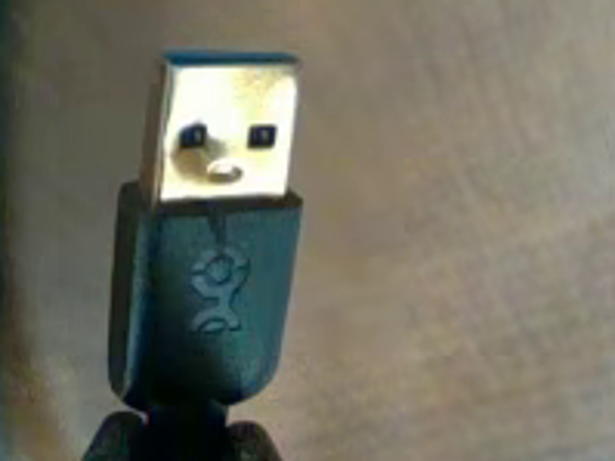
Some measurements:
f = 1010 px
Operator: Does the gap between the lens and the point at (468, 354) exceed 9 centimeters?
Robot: yep
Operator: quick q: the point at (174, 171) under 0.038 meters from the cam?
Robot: nope
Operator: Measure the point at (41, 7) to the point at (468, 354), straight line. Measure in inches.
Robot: 2.3 inches
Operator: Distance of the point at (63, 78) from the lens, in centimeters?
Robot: 10.6 centimeters
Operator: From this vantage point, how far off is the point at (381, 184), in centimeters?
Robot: 10.6 centimeters
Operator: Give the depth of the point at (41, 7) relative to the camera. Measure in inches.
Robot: 4.1 inches
